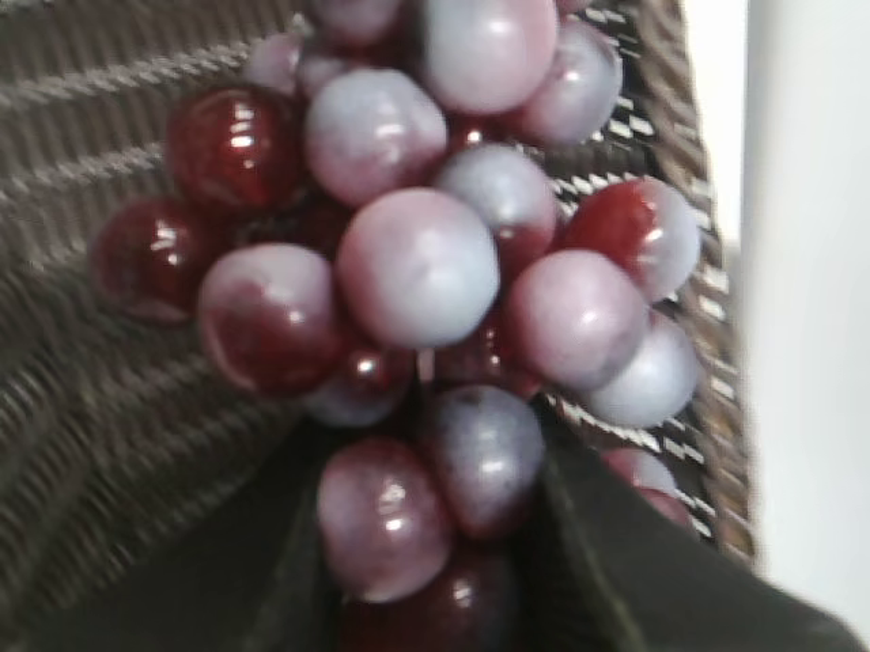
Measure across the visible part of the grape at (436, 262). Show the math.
True size ≈ 1.9 cm
Endpoints: (344, 296), (492, 242)
Size in the image = √((492 − 344)² + (296 − 242)²) = 158 px
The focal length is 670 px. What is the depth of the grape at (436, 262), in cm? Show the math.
Depth = focal length × true size ÷ size in the image = 670 × 1.9 ÷ 158 = 8.1 cm
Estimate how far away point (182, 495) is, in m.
0.205
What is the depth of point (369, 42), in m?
0.091
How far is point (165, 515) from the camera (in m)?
0.203
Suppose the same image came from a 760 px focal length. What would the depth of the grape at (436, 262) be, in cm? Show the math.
Depth = focal length × true size ÷ size in the image = 760 × 1.9 ÷ 158 = 9.1 cm
